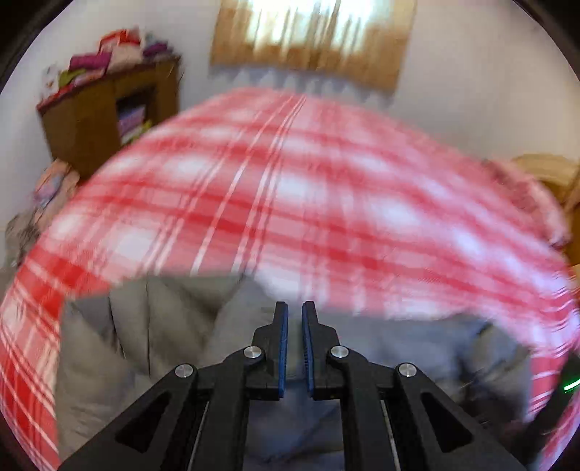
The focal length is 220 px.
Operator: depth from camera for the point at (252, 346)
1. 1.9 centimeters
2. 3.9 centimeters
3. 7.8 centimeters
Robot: 3
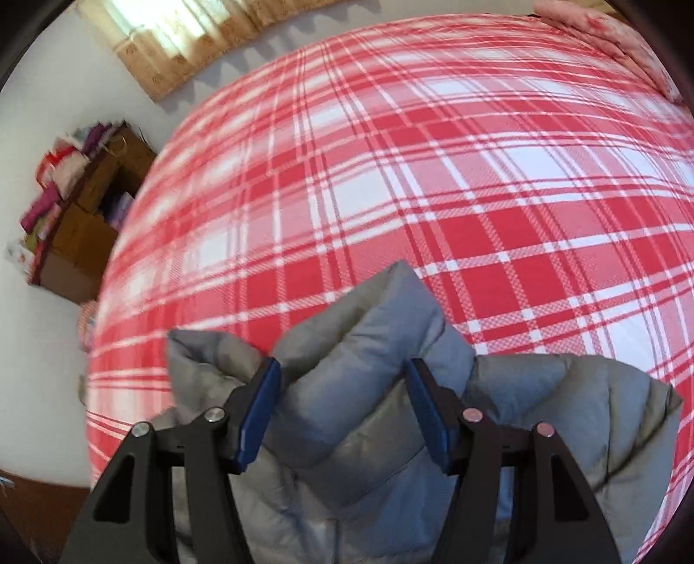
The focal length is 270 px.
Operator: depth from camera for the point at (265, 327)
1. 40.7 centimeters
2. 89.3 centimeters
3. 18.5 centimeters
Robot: 3
